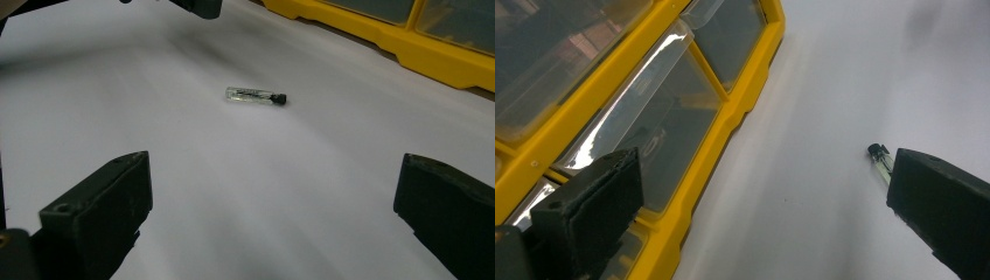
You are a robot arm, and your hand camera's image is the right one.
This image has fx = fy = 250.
Guess how far the black cap at column 876, row 149 is from the lens. No need to be exact. Say it as you would aloud.
One hundred sixty-four millimetres.
Tell me the distance between the camera and pixel column 703, row 222. No need to be exact. Say it as you would aloud.
One hundred ninety-four millimetres.
what is distance of pixel column 566, row 153 to the camera
No need to be exact. Say it as you would aloud.
One hundred twenty millimetres.
Which has the larger distance to the camera, pixel column 588, row 228 or pixel column 554, row 46?
Pixel column 554, row 46.
